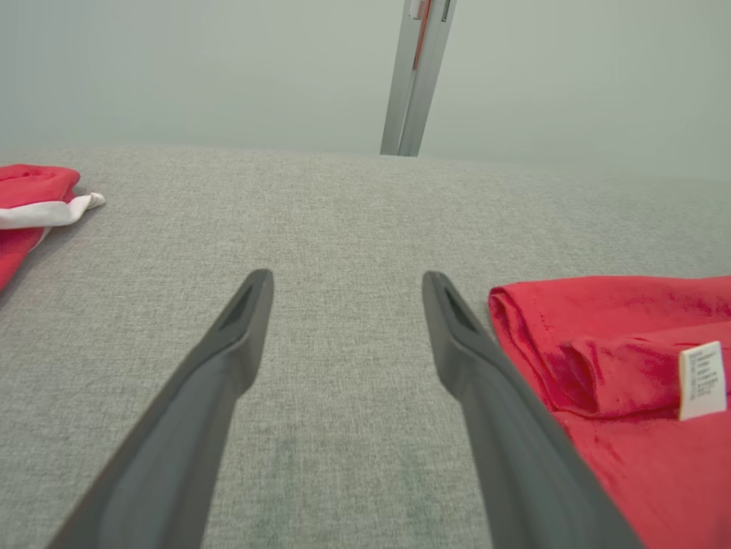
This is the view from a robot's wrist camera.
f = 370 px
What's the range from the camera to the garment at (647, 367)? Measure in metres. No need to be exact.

0.18

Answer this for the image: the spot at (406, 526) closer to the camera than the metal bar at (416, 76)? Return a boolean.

True

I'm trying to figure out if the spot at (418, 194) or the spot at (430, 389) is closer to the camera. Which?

spot at (430, 389)

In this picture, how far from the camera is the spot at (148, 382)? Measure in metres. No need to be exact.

0.16

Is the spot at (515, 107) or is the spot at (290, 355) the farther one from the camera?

spot at (515, 107)

